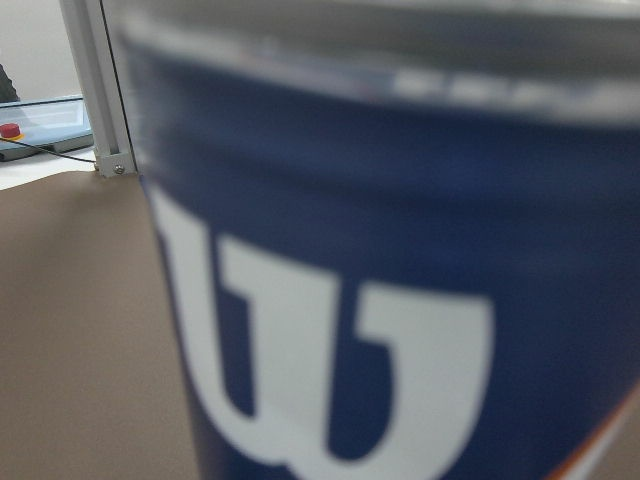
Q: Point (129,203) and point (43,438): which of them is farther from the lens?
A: point (129,203)
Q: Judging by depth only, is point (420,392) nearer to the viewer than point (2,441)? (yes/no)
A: yes
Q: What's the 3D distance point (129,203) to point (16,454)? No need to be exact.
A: ~0.25 m
